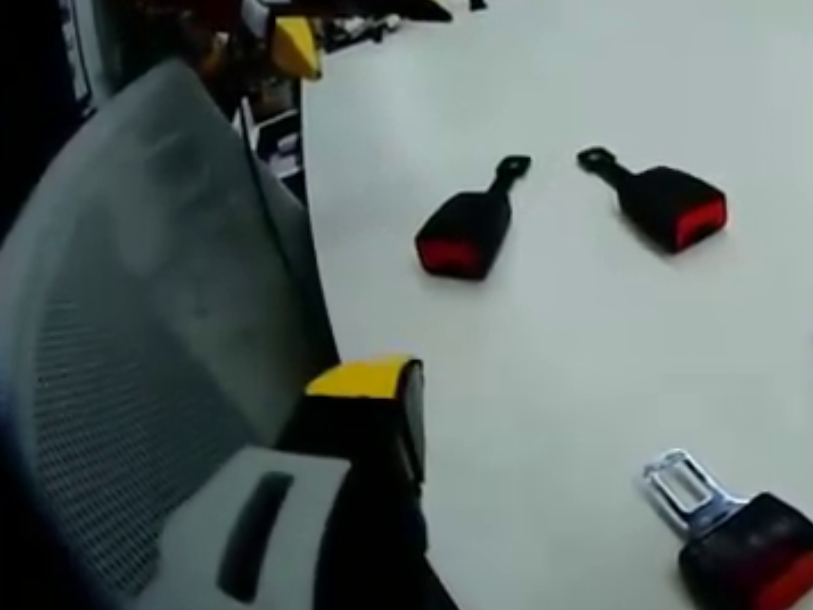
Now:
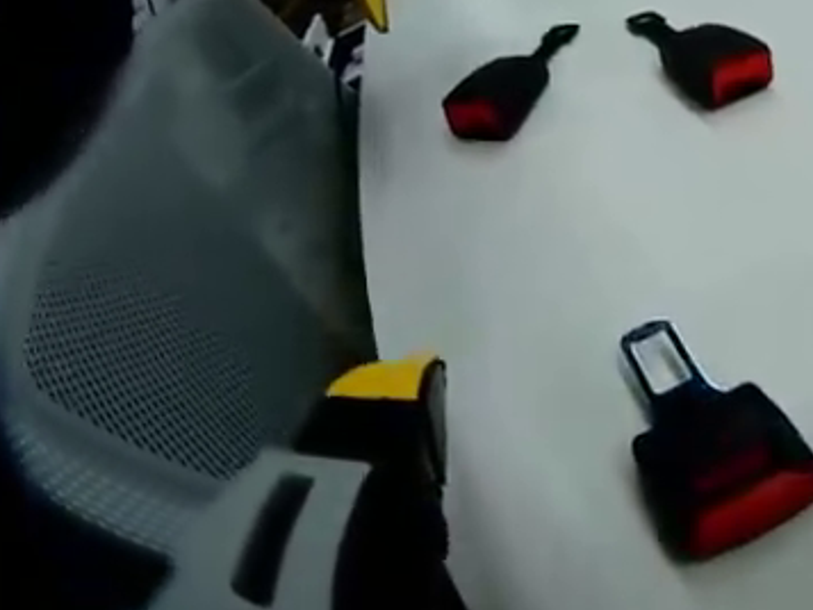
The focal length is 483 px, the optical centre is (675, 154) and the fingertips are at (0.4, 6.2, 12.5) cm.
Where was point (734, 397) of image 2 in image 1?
[754, 505]
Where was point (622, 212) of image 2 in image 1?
[610, 354]
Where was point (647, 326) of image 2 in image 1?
[666, 459]
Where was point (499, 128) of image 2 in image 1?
[474, 268]
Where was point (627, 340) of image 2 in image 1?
[649, 471]
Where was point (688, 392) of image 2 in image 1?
[714, 508]
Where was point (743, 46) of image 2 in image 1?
[699, 192]
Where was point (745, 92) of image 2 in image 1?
[703, 235]
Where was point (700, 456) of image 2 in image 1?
[741, 550]
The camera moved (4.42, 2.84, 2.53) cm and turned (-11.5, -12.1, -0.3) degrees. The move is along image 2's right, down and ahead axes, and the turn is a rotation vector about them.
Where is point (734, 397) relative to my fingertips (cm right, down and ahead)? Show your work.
Same point in image 1: (754, 505)
Lens distortion: too large to triangulate
Depth by eye ≈ 13.3 cm
Right of the camera ≈ 1.8 cm
Down from the camera ≈ 7.4 cm
From the fingertips = (right, down, depth) − fingertips = (1.8, 7.4, 13.3) − (0.4, 6.2, 12.5) = (1.4, 1.2, 0.8) cm
Between the fingers? maybe
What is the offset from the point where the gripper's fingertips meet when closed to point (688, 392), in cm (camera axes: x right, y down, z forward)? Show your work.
Same point in image 1: (714, 508)
Lens distortion: large, but it has little effect on this depth
With the camera's turn undone = (714, 508) rotated by (11.5, 12.1, 0.3) degrees = (808, 387)
Disparity in x = 808 − 688 = 120 px
Pixels from centre = 808 − 675 = 133 px
Depth = (focal length × move right − pixels from centre × move ahead) ÷ disparity = (483 × 4.42 − 133 × 2.53) ÷ 120 = (2134.86 − 336.49) ÷ 120 = 1798.37 ÷ 120 = 15.0 cm
Right of the camera ≈ 0.4 cm
Down from the camera ≈ 8.2 cm
From the fingertips = (right, down, depth) − fingertips = (0.4, 8.2, 15.0) − (0.4, 6.2, 12.5) = (0.0, 2.0, 2.5) cm
Between the fingers? no
